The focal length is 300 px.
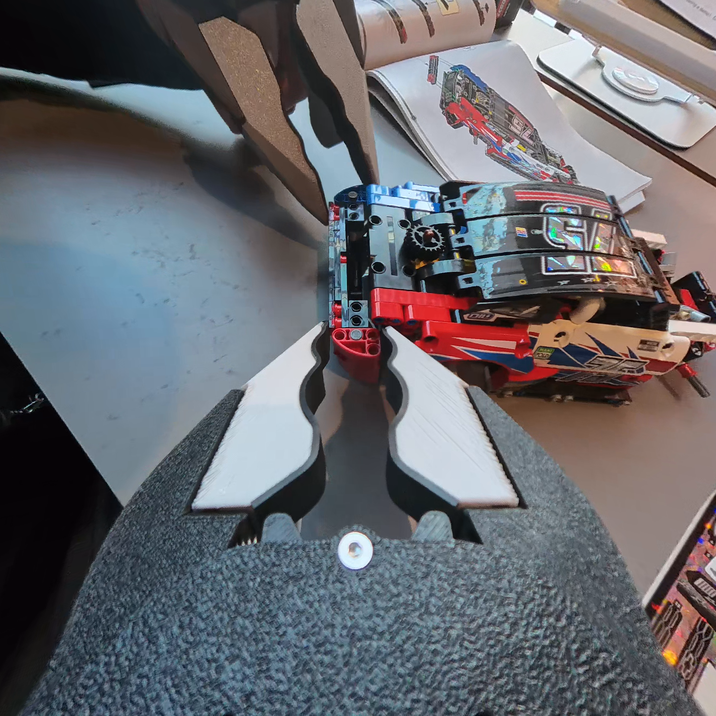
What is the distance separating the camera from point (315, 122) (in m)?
0.210

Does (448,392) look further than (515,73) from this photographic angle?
No

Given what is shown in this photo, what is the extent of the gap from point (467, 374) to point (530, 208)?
92 millimetres

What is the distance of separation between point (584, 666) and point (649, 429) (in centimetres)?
21.8

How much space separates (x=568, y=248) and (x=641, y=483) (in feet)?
0.478

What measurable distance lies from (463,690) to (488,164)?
349mm

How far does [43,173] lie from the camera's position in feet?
0.678

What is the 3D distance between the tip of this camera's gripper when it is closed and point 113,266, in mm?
159

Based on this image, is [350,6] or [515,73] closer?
[350,6]

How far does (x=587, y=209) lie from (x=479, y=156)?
0.556ft

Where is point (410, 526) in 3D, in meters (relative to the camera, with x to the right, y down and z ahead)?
(0.026, 0.084, 0.150)

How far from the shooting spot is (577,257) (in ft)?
0.466

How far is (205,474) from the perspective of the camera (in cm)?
6.8

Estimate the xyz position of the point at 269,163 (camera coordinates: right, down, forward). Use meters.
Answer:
(-0.050, -0.109, 0.168)

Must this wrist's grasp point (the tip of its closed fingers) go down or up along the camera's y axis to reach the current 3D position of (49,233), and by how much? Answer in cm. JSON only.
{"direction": "up", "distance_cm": 6.4}

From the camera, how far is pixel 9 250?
179mm

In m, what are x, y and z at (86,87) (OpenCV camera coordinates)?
(-0.225, -0.225, 0.249)

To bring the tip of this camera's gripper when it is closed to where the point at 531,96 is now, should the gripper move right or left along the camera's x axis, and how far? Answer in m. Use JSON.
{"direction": "right", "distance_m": 0.187}

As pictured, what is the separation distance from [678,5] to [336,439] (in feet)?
1.626

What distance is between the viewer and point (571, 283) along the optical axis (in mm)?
136

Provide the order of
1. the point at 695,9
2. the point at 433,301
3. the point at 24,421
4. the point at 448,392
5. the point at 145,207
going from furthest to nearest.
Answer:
1. the point at 695,9
2. the point at 145,207
3. the point at 24,421
4. the point at 433,301
5. the point at 448,392

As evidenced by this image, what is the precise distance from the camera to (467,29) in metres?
0.328

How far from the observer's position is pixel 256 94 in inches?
6.04

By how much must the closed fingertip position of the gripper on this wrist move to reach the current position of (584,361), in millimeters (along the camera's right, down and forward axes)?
(117, 16, 2)

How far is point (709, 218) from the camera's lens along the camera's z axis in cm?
30.3

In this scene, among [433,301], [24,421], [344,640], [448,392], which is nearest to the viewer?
[344,640]

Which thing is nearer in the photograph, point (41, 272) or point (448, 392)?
point (448, 392)
